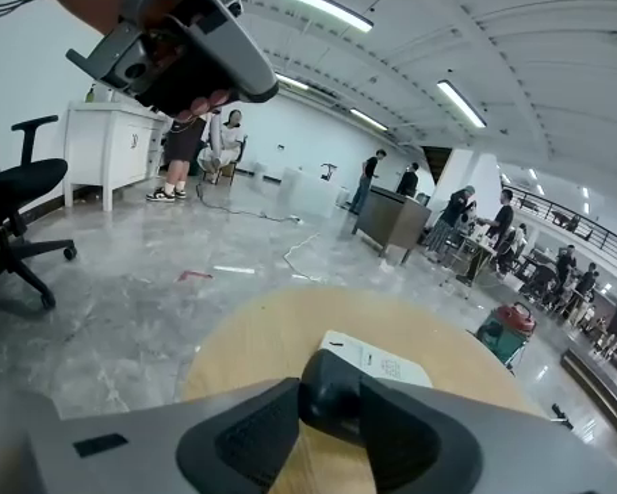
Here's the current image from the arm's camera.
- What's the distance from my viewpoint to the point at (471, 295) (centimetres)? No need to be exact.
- 228 cm, roughly.
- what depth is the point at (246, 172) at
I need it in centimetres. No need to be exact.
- I'd estimate 547 cm.
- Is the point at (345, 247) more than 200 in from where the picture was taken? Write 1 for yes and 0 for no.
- 0
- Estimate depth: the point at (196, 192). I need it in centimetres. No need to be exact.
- About 246 cm from the camera.
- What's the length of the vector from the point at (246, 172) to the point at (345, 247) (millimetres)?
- Roughly 4345 mm.
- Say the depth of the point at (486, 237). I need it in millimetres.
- It's 1894 mm away.
